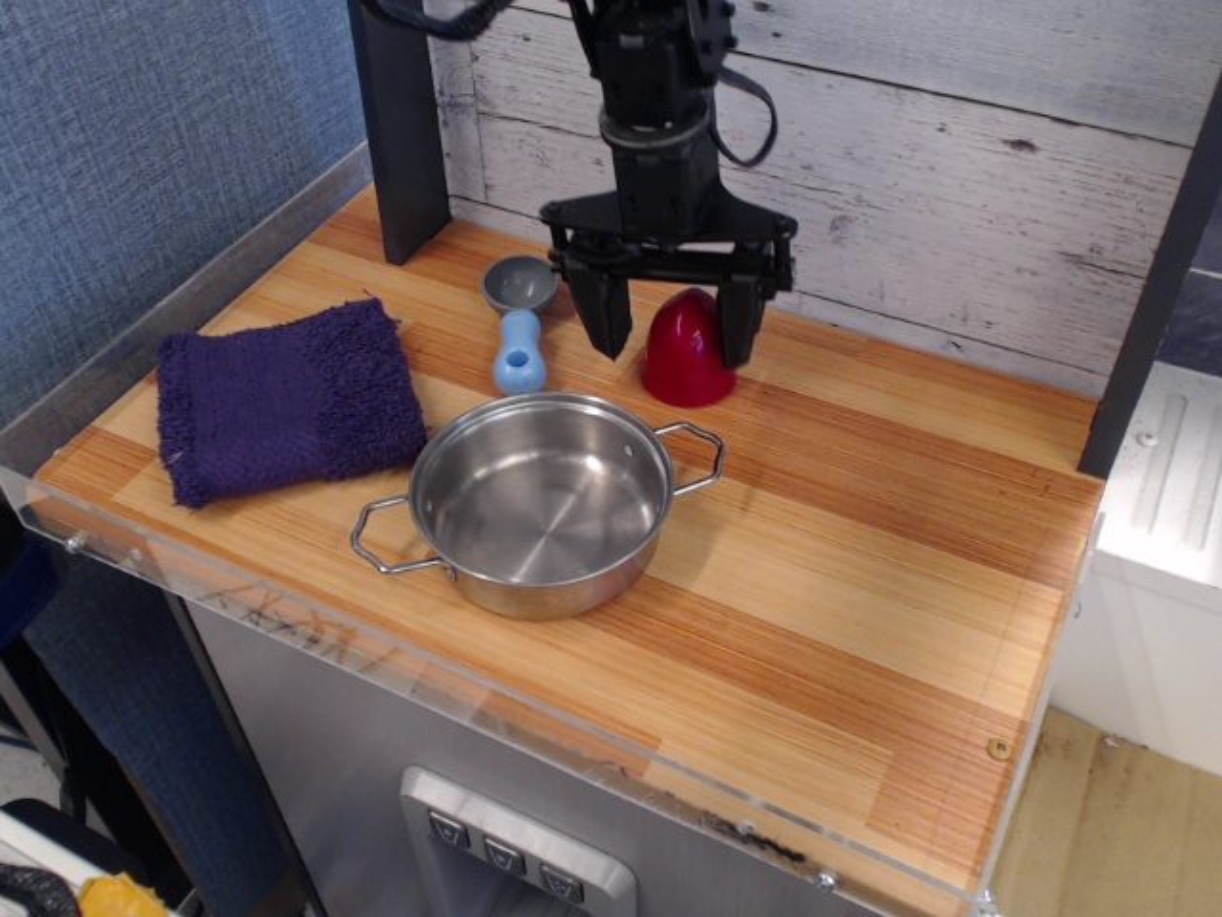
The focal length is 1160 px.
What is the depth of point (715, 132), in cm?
45.0
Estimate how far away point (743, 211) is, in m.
0.448
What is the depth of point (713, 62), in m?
0.401
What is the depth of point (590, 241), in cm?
46.5
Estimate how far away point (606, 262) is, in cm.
47.1
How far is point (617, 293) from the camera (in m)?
0.492
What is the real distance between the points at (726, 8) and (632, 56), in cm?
4.1
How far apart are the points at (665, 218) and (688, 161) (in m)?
0.026
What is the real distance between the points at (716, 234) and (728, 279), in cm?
1.9
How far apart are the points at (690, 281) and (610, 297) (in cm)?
3.7
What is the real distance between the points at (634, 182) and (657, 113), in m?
0.031
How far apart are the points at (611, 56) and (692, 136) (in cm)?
3.9
